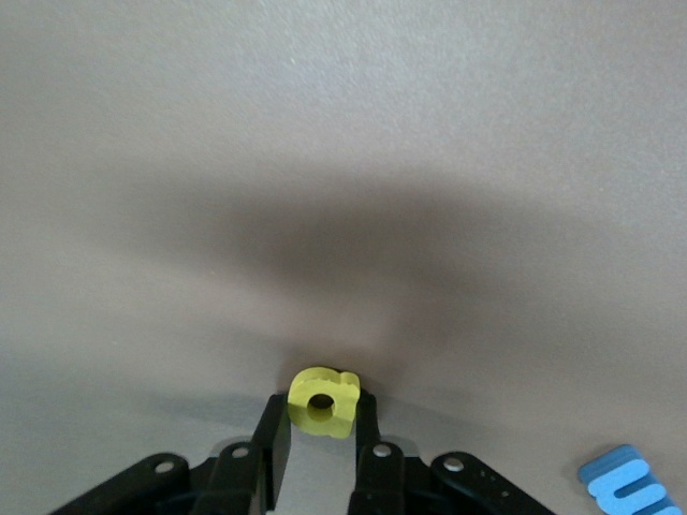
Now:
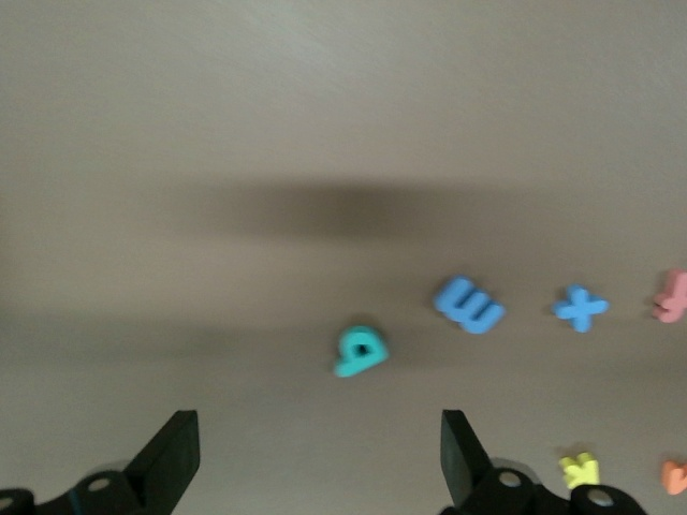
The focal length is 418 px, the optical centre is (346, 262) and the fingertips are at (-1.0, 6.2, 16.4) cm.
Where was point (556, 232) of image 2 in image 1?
out of view
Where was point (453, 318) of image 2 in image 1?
[607, 509]
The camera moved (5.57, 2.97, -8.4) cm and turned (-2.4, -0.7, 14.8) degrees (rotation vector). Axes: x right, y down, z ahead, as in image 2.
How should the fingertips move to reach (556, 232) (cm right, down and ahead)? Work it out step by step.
Same point in image 1: out of view, so can't triangulate
Estimated depth ≈ 24.2 cm
Right of the camera = (x - centre x) * depth / focal length = (556 - 346) * 24.2 / 418 = 12.2 cm
Down from the camera = (y - centre y) * depth / focal length = (232 - 262) * 24.2 / 418 = -1.7 cm
From the fingertips = (right, down, depth) - fingertips = (12.2, -1.7, 24.2) - (-1.0, 6.2, 16.4) = (13.2, -7.9, 7.8) cm
If I closed now, would that point be between the fingertips? no
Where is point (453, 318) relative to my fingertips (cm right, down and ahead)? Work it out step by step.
Same point in image 1: (607, 509)
Lens distortion: small
Corrected for the turn = (607, 509) rotated by (2.4, 0.7, -14.8) degrees = (661, 414)
Disparity in x = 661 - 453 = 208 px
Pixels from centre = 661 - 346 = 315 px
Depth = (focal length * move right - pixels from centre * move ahead) / disparity = (418 * 5.57 - 315 * (-8.4)) / 208 = (2328.26 - (-2646)) / 208 = 4974.26 / 208 = 23.9 cm
Right of the camera = (x - centre x) * depth / focal length = (453 - 346) * 23.9 / 418 = 6.1 cm
Down from the camera = (y - centre y) * depth / focal length = (318 - 262) * 23.9 / 418 = 3.2 cm
From the fingertips = (right, down, depth) - fingertips = (6.1, 3.2, 23.9) - (-1.0, 6.2, 16.4) = (7.1, -3.0, 7.5) cm
If I closed now, would that point be between the fingertips? no
